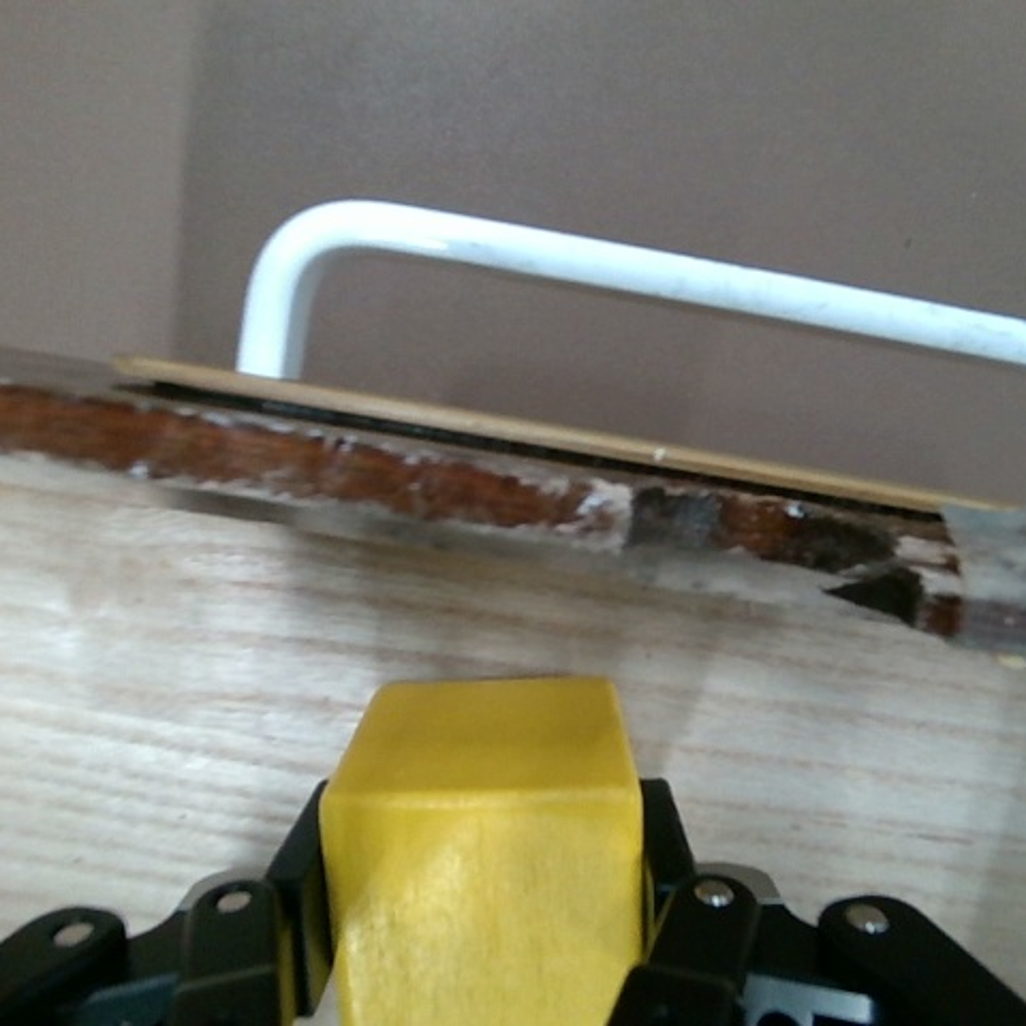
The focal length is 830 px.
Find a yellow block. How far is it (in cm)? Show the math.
Position in the image: (484, 802)
Edge pixels: (325, 851), (640, 851)
Size in pixels = 640 - 325 = 315 px
Physical size ≈ 4.8 cm
Distance = focal length * physical size / size in pixels = 830 * 4.8 / 315 = 12.6 cm
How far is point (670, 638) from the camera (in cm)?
17.4
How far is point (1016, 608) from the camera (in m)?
0.103
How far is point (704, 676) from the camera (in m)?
0.176
